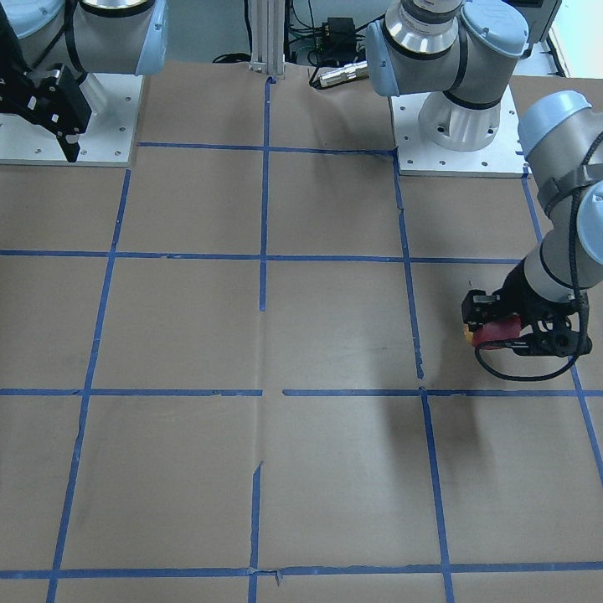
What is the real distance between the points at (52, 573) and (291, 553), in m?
0.297
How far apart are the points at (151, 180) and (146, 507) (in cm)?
56.4
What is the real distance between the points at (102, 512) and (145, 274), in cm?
37.0
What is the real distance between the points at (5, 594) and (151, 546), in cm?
17.7
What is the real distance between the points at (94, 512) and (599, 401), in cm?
73.2
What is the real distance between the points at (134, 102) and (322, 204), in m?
0.428
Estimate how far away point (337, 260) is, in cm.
97.8
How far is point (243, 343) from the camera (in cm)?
89.1
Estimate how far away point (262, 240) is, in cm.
98.8
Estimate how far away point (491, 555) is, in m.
0.758
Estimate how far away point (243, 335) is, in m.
0.898
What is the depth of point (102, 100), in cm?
107.3
